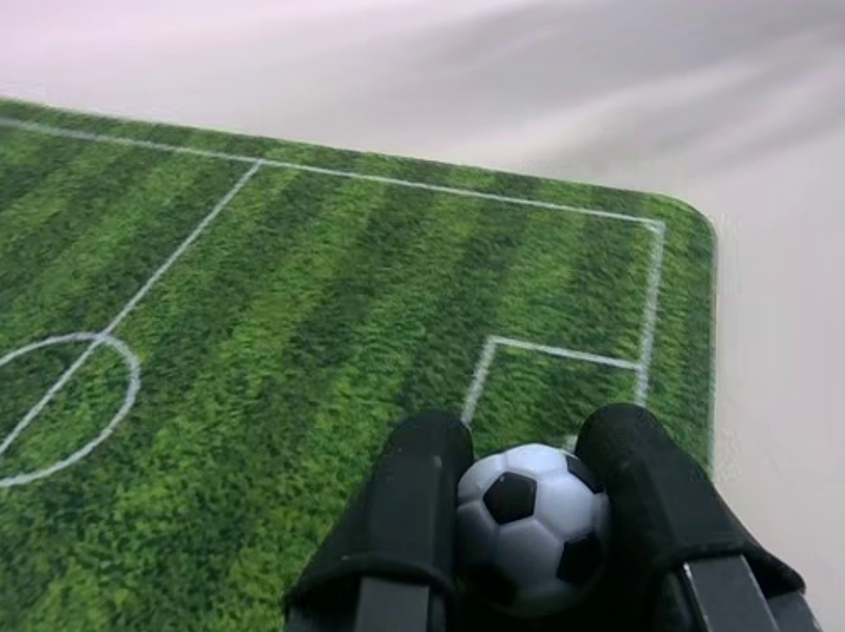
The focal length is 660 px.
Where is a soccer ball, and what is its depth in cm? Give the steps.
Pixel: (534, 510)
Opposite edges: (532, 445), (532, 616)
Span in the image = 616 - 445 = 171 px
Real span ≈ 2.1 cm
Depth = focal length × real span / span in the image = 660 × 2.1 / 171 = 8.1 cm
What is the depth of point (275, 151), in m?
0.179
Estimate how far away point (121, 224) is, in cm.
15.6
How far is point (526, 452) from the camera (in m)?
0.086
